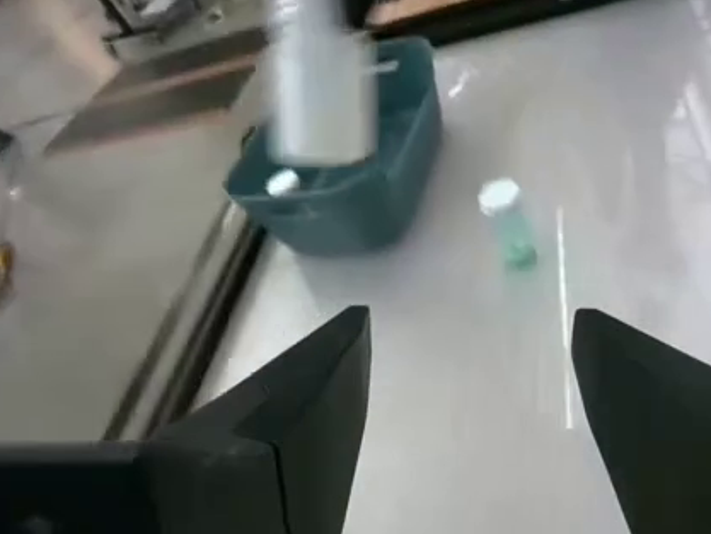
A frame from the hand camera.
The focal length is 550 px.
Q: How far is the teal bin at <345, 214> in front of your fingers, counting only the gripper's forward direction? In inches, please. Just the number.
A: 11.4
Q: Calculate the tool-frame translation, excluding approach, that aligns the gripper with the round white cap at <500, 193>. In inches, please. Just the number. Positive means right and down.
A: +1.5, +1.6
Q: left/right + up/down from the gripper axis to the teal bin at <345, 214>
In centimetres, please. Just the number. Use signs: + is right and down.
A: -6.9, +7.0
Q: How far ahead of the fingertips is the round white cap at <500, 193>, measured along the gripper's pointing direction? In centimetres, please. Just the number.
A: 23.9
